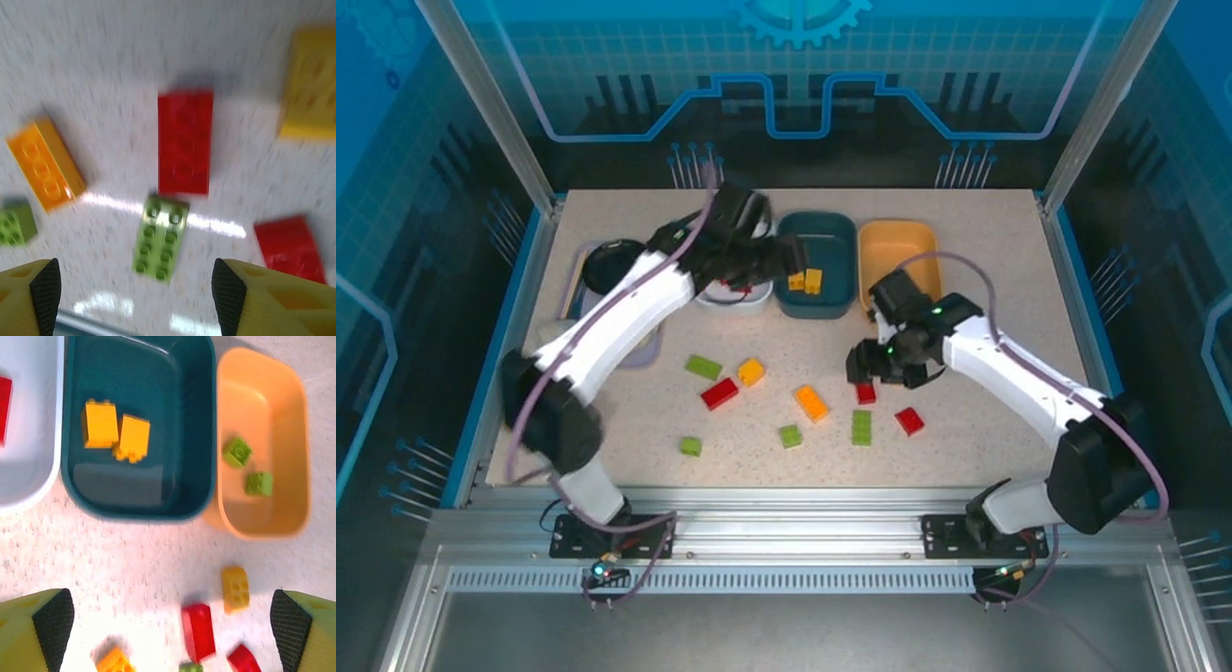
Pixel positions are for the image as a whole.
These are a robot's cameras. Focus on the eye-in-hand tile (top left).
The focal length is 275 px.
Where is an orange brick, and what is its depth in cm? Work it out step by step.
Position in the image: (45, 163)
Opposite edges: (25, 125), (68, 202)
Size in pixels = √((68 − 25)² + (202 − 125)²) = 88 px
True size ≈ 6.4 cm
Depth = focal length × true size / size in pixels = 275 × 6.4 / 88 = 20.0 cm
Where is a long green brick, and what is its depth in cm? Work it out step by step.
Position in the image: (160, 237)
Opposite edges: (138, 232), (181, 243)
Size in pixels = √((181 − 138)² + (243 − 232)²) = 44 px
True size ≈ 3.2 cm
Depth = focal length × true size / size in pixels = 275 × 3.2 / 44 = 20.0 cm
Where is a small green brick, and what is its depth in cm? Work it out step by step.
Position in the image: (12, 223)
Opposite edges: (7, 207), (17, 245)
Size in pixels = √((17 − 7)² + (245 − 207)²) = 39 px
True size ≈ 3.3 cm
Depth = focal length × true size / size in pixels = 275 × 3.3 / 39 = 23.3 cm
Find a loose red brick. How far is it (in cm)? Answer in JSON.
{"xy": [185, 142], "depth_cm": 16.5}
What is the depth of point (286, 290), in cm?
6.9
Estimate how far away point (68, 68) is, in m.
0.197
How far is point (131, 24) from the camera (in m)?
0.177
